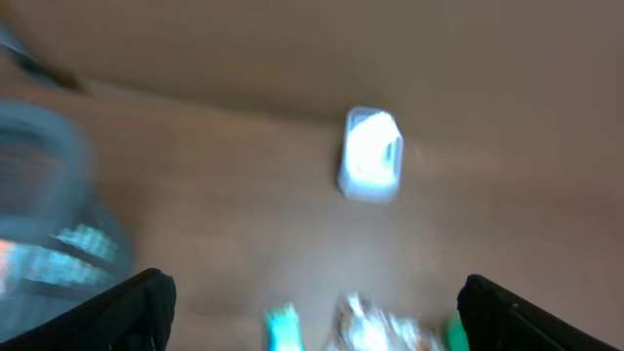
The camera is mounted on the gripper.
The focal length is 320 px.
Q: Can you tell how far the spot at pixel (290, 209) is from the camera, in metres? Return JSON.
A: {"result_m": 0.558}
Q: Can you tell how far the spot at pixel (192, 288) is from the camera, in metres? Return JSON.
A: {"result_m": 0.482}
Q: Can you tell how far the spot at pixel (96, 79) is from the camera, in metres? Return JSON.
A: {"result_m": 0.627}
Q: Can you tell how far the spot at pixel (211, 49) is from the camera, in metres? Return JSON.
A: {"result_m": 0.526}
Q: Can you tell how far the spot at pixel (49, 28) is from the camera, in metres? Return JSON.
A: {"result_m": 0.526}
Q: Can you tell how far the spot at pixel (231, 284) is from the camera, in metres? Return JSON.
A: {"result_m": 0.492}
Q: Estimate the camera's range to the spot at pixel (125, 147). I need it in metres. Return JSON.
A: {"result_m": 0.571}
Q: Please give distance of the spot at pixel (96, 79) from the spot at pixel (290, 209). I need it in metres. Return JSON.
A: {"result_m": 0.472}
